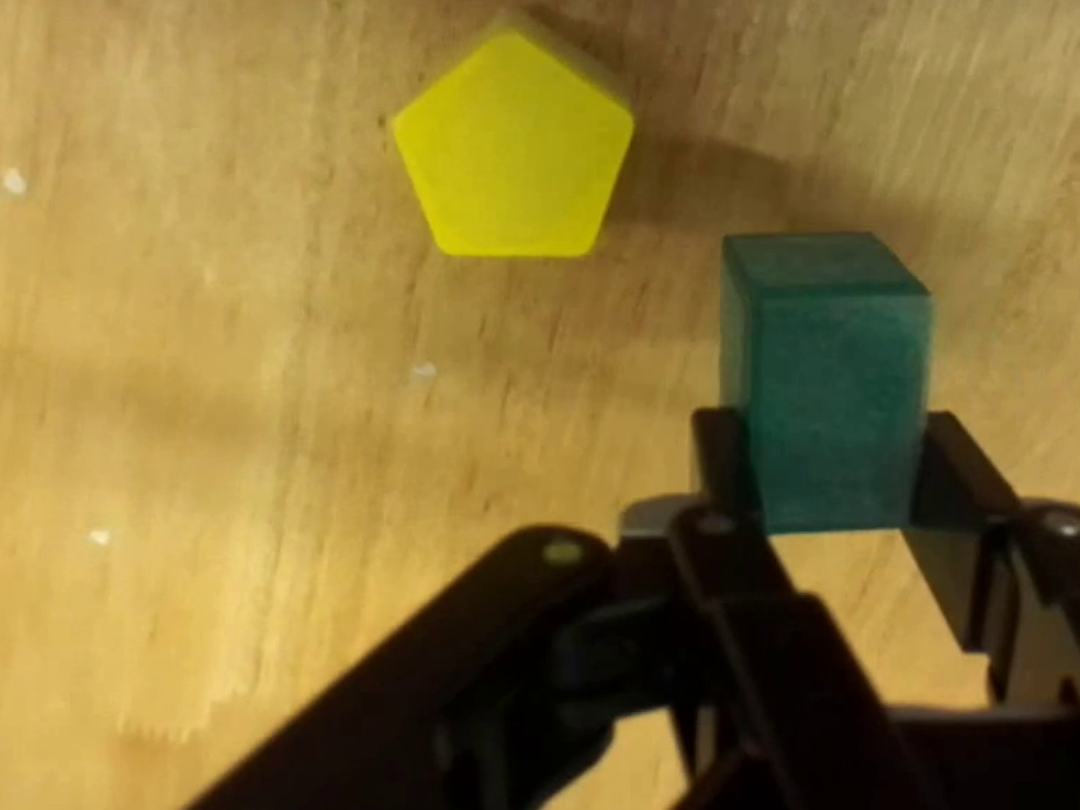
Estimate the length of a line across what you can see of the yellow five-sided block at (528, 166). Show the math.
Real size ≈ 3.6 cm
Edge pixels: (444, 73), (596, 241)
Size in the image = √((596 - 444)² + (241 - 73)²) = 227 px
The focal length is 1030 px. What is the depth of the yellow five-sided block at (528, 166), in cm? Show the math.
Distance from the camera = focal length · real size / size in the image = 1030 · 3.6 / 227 = 16.3 cm
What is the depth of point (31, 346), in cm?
22.1
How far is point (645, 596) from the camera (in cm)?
12.0
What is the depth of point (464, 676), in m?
0.097
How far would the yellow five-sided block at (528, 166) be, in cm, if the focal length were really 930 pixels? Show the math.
Distance from the camera = focal length · real size / size in the image = 930 · 3.6 / 227 = 14.7 cm
